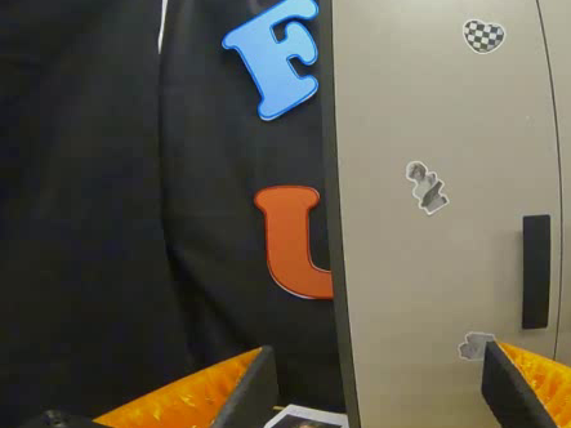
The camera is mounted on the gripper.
Query: how far is the surface at (275, 123) from the surface at (182, 293) in real life
No need to be exact.
Result: Roughly 22 inches in a straight line.
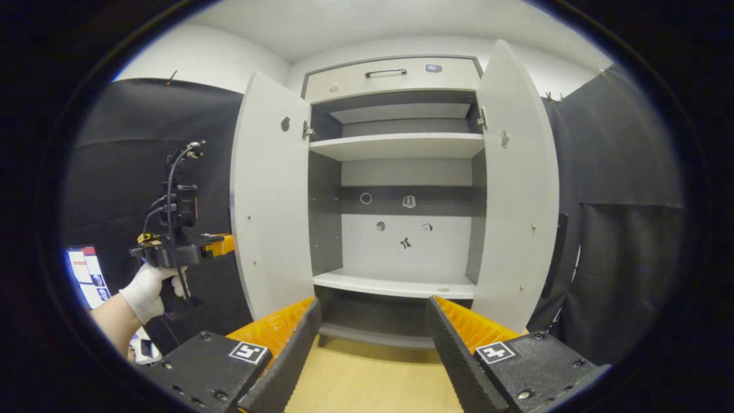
Query: how far is the surface at (267, 137) from the surface at (425, 103) in real life
No need to be exact.
Result: Roughly 18 inches in a straight line.
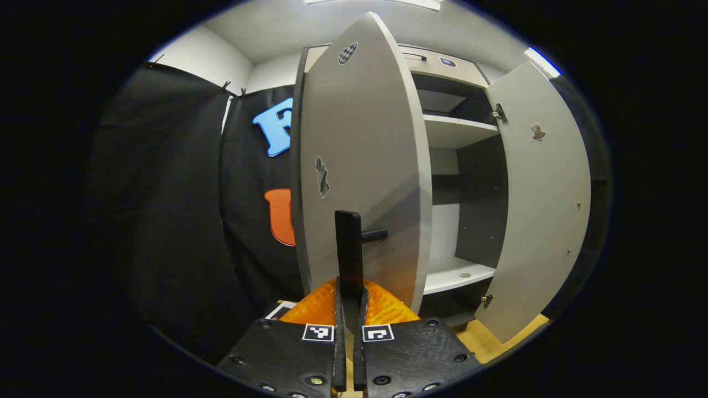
Query: how far is the surface at (216, 277) from the surface at (286, 293) in real life
No need to be exact.
Result: Roughly 14 inches in a straight line.
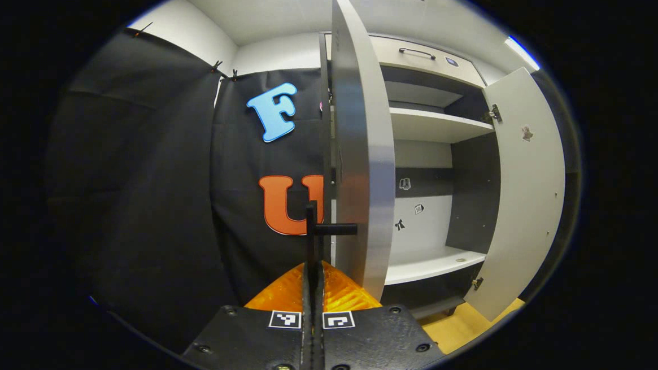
Query: how far is the surface at (439, 179) from the surface at (410, 251) in real life
No need to be exact.
Result: Roughly 12 inches in a straight line.
